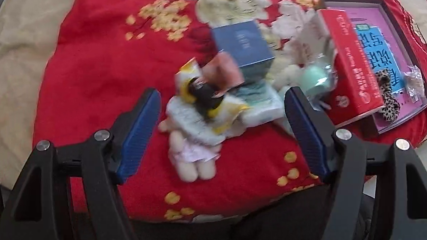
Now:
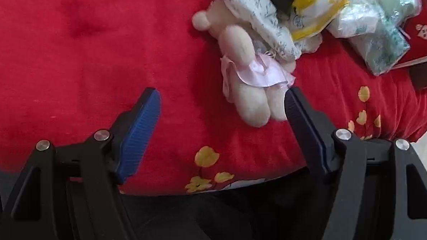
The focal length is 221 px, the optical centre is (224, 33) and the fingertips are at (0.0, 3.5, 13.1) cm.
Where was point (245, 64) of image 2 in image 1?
[179, 151]
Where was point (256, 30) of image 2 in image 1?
[185, 132]
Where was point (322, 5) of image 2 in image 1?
[224, 113]
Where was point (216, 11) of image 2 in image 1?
[169, 122]
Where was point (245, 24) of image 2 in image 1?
[181, 129]
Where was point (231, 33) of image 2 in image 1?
[173, 135]
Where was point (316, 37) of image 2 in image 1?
[237, 127]
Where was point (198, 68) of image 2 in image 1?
[163, 152]
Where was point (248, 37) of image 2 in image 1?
[180, 137]
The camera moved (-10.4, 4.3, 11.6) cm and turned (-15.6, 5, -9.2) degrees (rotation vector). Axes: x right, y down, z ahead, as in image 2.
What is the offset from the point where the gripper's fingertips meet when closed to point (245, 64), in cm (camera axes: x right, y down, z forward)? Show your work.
In image 1: (179, 151)
Lens distortion: too large to triangulate
Depth ≈ 13.2 cm
Right of the camera = (x - centre x) * depth / focal length = (245 - 224) * 13.2 / 221 = 1.3 cm
Down from the camera = (y - centre y) * depth / focal length = (64 - 33) * 13.2 / 221 = 1.9 cm
Offset = (right, down, depth) - fingertips = (1.3, 1.9, 13.2) - (0.0, 3.5, 13.1) = (1.3, -1.6, 0.1) cm
Between the fingers? maybe
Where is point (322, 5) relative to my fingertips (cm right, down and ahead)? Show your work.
In image 1: (224, 113)
Lens distortion: too large to triangulate
Depth ≈ 14.8 cm
Right of the camera ≈ 7.1 cm
Down from the camera ≈ -2.0 cm
Offset = (right, down, depth) - fingertips = (7.1, -2.0, 14.8) - (0.0, 3.5, 13.1) = (7.1, -5.5, 1.7) cm
Between the fingers? no
